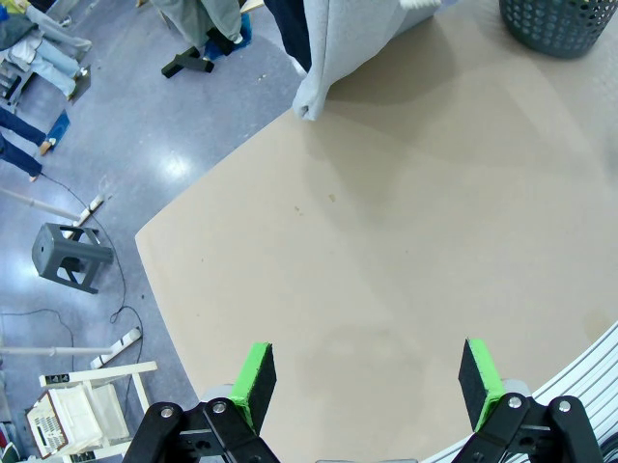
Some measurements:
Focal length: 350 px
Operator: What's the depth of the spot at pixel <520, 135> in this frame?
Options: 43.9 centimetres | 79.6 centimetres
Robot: 43.9 centimetres
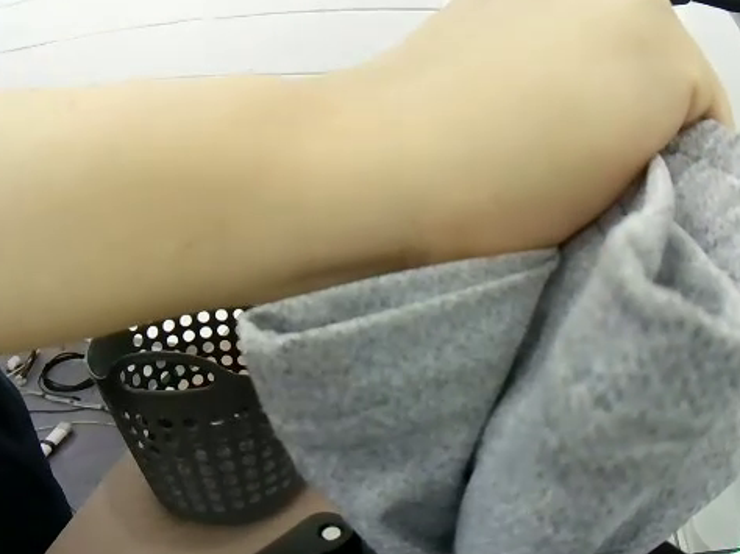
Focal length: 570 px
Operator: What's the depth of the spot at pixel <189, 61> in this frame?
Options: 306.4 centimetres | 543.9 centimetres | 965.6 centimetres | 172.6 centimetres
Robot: 172.6 centimetres
